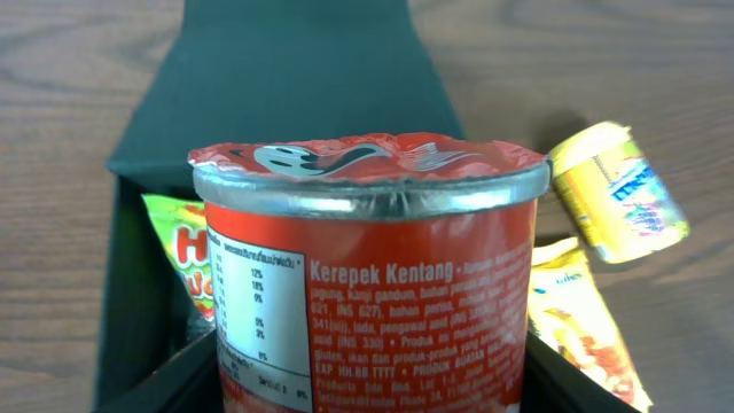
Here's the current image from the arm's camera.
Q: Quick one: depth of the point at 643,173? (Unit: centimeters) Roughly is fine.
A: Roughly 24 centimeters from the viewpoint.
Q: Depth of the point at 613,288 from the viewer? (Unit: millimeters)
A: Close to 278 millimeters.
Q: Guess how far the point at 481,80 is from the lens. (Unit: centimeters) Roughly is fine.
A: Roughly 32 centimeters.
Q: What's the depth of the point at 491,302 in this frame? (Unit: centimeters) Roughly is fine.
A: I'd say 6 centimeters.
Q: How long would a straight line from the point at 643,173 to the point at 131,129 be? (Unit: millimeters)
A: About 319 millimeters.
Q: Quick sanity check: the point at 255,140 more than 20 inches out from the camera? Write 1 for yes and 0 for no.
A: 0
